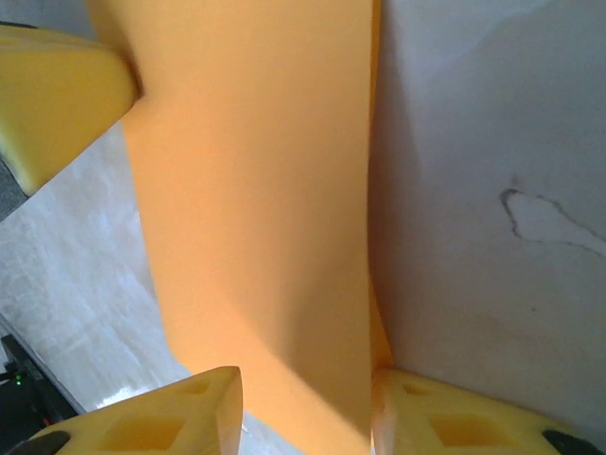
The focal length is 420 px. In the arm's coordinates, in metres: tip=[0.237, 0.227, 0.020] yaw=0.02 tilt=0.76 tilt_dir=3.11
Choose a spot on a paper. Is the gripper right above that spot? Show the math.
Paper: pixel (251, 181)
Going straight down, the gripper lands at: (332, 368)
Error right in the picture: about -0.025 m
Error up in the picture: about 0.041 m
Picture right, in the arm's axes = (cos(yaw), sin(yaw)) = (cos(0.02), sin(0.02)) = (1.000, 0.020)
Picture up, in the arm's axes = (-sin(yaw), cos(yaw)) = (-0.020, 1.000)
Move = error right * picture right + error up * picture up = -0.025 * (1.000, 0.020) + 0.041 * (-0.020, 1.000) = (-0.026, 0.041) m
New position = tip + move = (0.237, 0.227) + (-0.026, 0.041) = (0.211, 0.268) m
Length of the move = sqrt((-0.026)^2 + 0.041^2) = 0.049 m
Lined up (within 0.02 m)? 0.049 >= 0.02, so no
